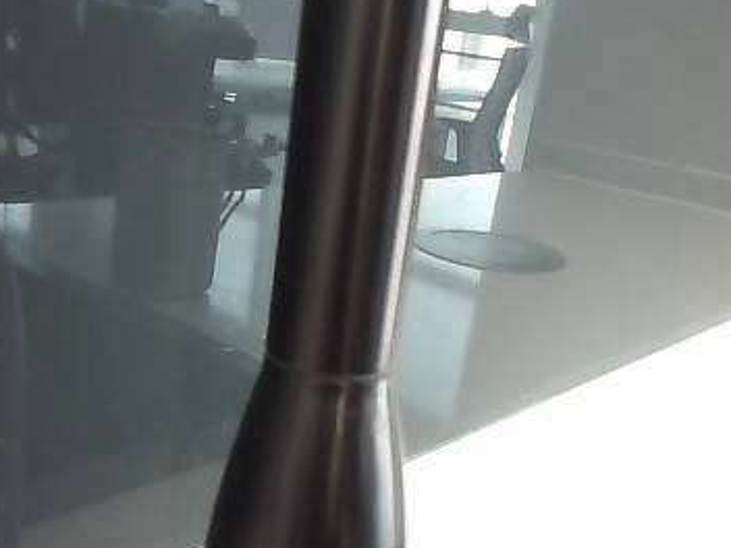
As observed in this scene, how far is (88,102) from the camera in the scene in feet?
0.67

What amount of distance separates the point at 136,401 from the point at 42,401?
25 millimetres

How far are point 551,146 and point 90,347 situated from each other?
20.5 cm

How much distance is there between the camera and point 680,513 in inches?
16.32

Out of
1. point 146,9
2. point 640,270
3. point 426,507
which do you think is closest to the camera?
point 146,9

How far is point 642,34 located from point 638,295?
128mm

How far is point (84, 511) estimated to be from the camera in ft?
0.76

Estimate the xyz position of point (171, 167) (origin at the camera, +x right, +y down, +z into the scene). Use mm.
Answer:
(-45, -25, 223)

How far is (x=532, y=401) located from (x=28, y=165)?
24.9 cm

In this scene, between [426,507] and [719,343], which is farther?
[719,343]

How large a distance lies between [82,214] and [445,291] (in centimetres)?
15.4

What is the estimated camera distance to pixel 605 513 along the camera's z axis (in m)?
0.41

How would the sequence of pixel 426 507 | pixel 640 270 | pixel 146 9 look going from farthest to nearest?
pixel 640 270 → pixel 426 507 → pixel 146 9

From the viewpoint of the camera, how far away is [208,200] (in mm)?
233

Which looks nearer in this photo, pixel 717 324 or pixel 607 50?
pixel 607 50

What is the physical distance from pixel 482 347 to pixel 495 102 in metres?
0.09

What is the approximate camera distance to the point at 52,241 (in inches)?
8.11

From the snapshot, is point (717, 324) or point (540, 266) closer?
point (540, 266)

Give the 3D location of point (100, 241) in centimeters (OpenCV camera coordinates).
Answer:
(-5.9, -0.7, 21.5)

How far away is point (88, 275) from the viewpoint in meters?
0.21

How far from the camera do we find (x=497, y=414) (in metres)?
0.37

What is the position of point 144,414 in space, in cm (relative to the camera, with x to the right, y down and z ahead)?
(-5.5, 3.5, 23.5)

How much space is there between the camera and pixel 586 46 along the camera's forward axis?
14.23 inches
